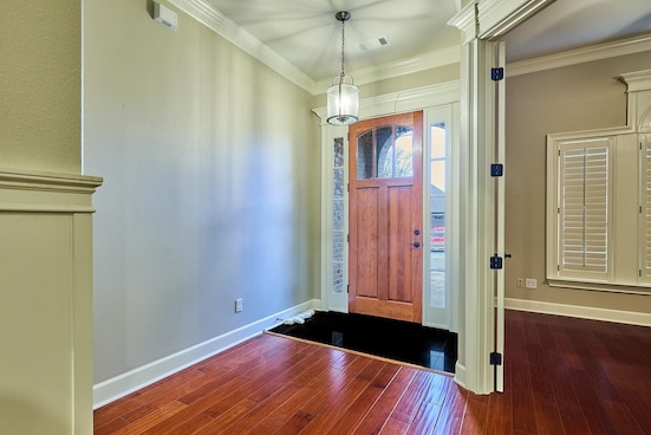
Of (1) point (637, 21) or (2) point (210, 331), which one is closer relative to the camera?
(2) point (210, 331)

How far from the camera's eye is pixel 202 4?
2.55m

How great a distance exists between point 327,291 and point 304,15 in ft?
10.00

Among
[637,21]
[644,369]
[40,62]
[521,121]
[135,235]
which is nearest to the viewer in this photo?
[40,62]

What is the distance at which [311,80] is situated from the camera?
410cm

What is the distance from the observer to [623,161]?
3628 millimetres

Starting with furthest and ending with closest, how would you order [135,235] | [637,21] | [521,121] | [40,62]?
1. [521,121]
2. [637,21]
3. [135,235]
4. [40,62]

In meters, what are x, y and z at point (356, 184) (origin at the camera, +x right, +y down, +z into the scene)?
(0.37, -0.41, 4.02)

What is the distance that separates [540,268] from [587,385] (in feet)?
6.38

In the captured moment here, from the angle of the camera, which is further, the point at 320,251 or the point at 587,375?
the point at 320,251

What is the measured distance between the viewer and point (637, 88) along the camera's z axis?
3.58 metres

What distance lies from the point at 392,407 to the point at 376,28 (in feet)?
10.3

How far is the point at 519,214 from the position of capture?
409cm

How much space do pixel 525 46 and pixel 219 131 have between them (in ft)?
11.5

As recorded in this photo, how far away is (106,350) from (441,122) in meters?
3.65

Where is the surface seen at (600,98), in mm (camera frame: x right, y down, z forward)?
(3071, -1327, 3751)

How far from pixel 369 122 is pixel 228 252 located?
2.35 metres

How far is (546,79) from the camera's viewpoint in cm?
400

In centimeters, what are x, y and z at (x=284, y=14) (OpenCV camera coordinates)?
(-37, -177, 278)

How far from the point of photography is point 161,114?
2.29 meters

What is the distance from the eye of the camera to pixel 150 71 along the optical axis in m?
2.21

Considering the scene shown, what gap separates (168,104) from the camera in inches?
92.1

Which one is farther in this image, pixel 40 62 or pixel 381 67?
pixel 381 67
